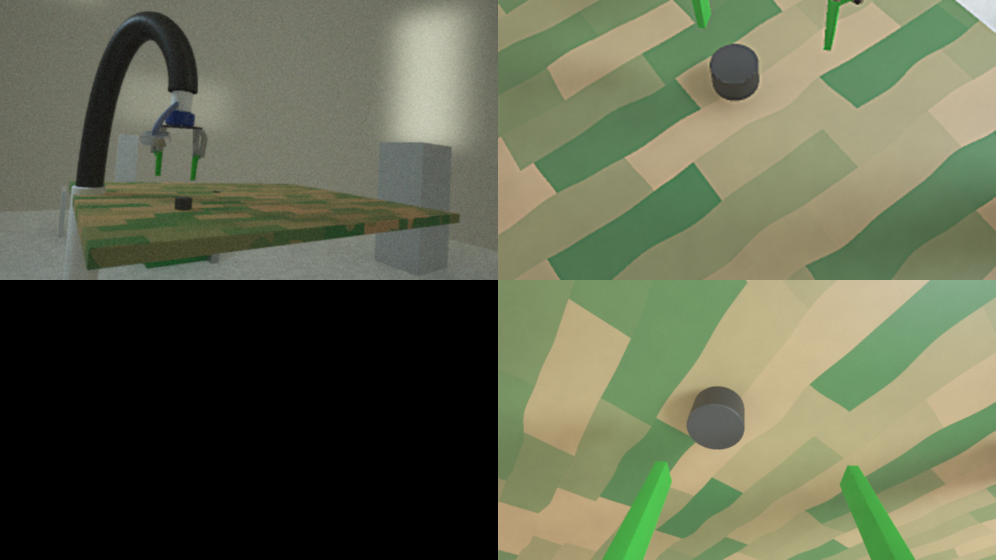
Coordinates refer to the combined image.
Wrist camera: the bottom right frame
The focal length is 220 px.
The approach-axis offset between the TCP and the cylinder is 0.045 metres.
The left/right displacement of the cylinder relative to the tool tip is 0.027 metres to the left.
